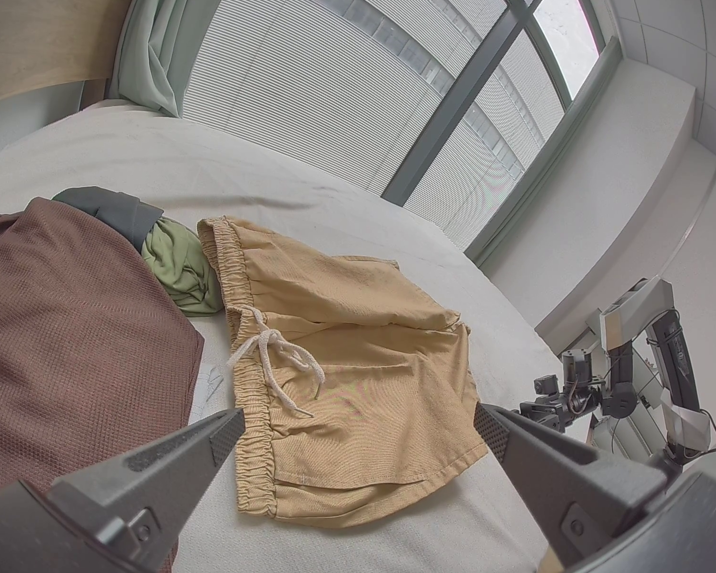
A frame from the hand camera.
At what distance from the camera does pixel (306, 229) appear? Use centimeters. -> 52.2
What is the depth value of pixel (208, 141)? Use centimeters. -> 65.5
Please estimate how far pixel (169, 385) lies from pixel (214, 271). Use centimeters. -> 13.9
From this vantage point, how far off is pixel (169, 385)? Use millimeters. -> 154
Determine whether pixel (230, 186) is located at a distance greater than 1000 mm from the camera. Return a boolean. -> false
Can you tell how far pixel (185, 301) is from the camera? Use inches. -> 9.0
